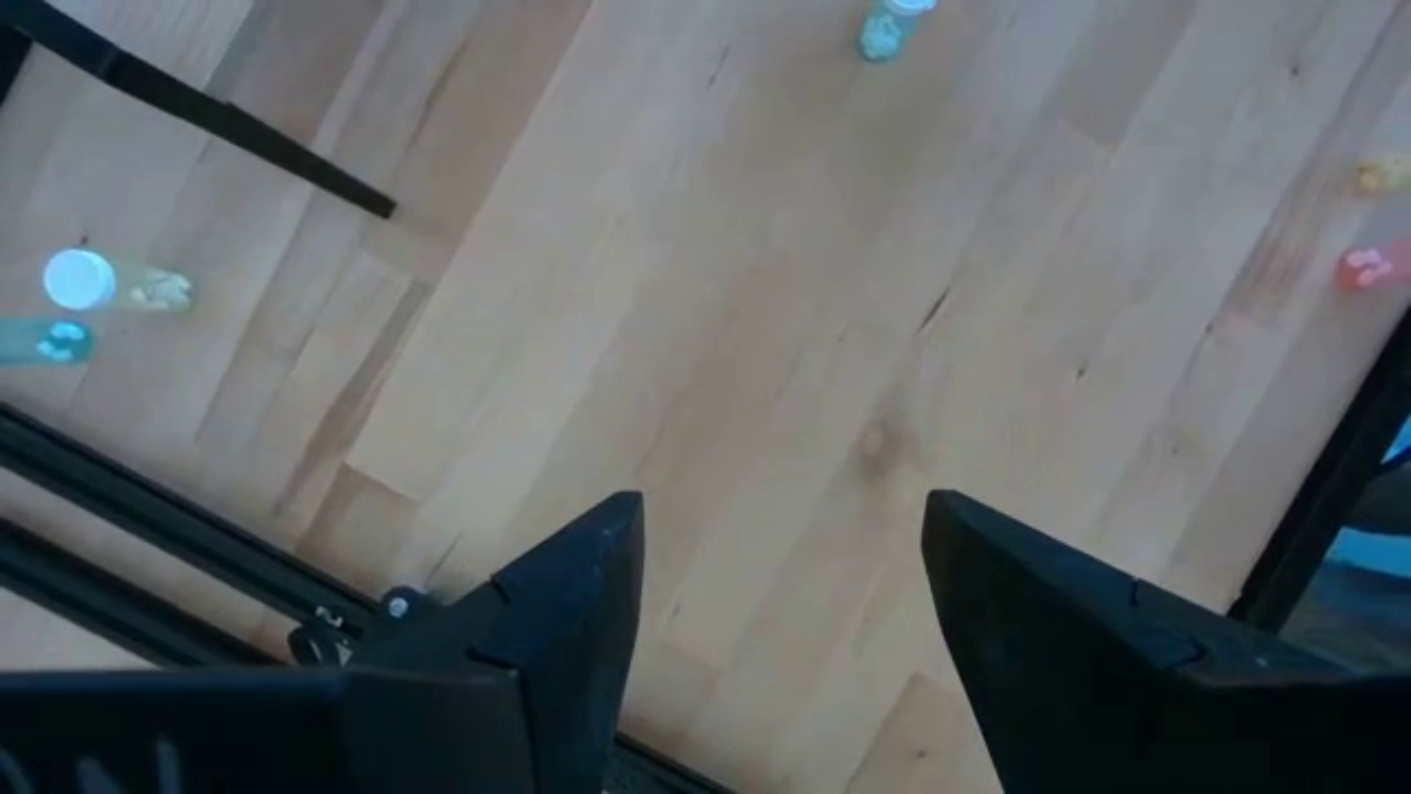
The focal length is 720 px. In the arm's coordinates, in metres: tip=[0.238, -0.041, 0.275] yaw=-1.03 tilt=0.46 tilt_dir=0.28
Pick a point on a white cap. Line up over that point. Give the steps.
White cap: pixel (80, 276)
Where the gripper would land: (667, 490)
Gap right in the image ≈ -0.264 m
Gap up in the image ≈ 0.097 m
Image right, in the arm's axes = (cos(yaw), sin(yaw)) = (cos(-1.03), sin(-1.03)) = (0.515, -0.857)
Image up, in the arm's axes = (-sin(yaw), cos(yaw)) = (0.857, 0.515)
Move = gap right * image right + gap up * image up = -0.264 * (0.515, -0.857) + 0.097 * (0.857, 0.515) = (-0.053, 0.276) m
New position = tip + move = (0.238, -0.041) + (-0.053, 0.276) = (0.185, 0.235) m
Length of the move = sqrt((-0.053)^2 + 0.276^2) = 0.281 m
Already lined up (within 0.02 m)? 0.281 >= 0.02, so no
